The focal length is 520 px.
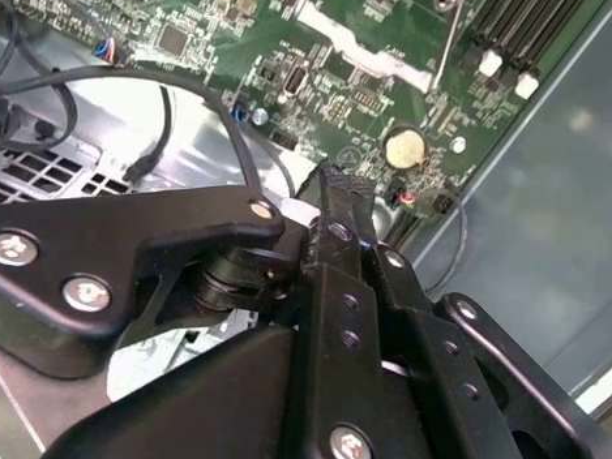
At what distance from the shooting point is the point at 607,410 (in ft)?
0.471

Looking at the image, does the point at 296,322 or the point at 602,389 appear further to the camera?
the point at 602,389

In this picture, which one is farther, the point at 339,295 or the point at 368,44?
the point at 368,44

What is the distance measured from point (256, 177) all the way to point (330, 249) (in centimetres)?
10.8

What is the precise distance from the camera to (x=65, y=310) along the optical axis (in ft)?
0.213

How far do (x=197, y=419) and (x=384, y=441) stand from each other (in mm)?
24

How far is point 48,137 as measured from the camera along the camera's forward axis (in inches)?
10.91

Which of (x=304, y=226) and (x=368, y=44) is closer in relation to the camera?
(x=304, y=226)

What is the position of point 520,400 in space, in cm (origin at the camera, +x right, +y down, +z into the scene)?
(4.3, 3.4, 10.3)

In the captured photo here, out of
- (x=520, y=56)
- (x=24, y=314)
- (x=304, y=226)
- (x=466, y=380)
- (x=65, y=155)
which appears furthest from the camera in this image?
(x=65, y=155)

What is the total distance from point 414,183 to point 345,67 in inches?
2.79

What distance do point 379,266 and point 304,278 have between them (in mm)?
28

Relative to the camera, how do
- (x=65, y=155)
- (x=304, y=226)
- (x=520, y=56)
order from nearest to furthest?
(x=304, y=226) < (x=520, y=56) < (x=65, y=155)

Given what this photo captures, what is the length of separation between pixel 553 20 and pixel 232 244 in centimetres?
20.3

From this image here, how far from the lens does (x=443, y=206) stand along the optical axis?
27.0cm

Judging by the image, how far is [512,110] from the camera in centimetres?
25.4

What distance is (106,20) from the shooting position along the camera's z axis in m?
0.233

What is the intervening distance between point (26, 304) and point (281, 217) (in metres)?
0.062

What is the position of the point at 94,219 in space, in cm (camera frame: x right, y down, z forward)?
(-3.4, -0.2, 8.3)

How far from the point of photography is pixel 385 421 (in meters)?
0.070

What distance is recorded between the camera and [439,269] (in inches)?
10.34

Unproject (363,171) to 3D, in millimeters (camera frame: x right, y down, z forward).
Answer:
(30, -30, 270)

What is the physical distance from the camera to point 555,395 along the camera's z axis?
0.104 metres
